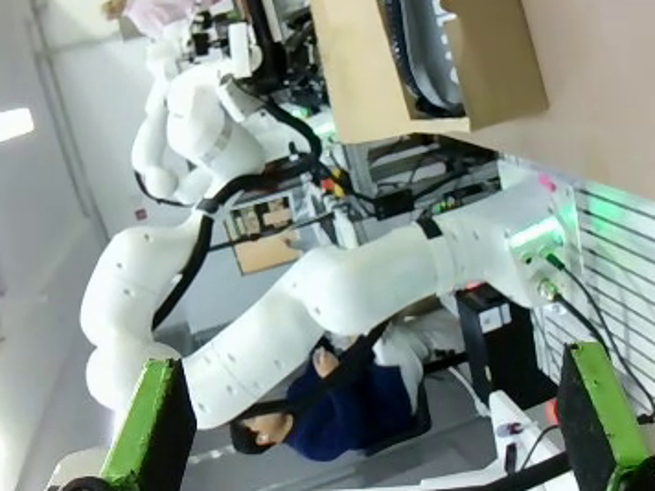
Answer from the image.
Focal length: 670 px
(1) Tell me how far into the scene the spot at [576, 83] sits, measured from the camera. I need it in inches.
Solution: around 21.5in
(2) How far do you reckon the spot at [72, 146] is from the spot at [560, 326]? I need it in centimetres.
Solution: around 560.9cm
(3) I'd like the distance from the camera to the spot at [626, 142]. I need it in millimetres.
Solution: around 500mm
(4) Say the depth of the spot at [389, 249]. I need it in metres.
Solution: around 0.927m
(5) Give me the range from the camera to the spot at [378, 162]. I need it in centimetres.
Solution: around 287.8cm
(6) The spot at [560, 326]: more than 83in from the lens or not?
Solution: no
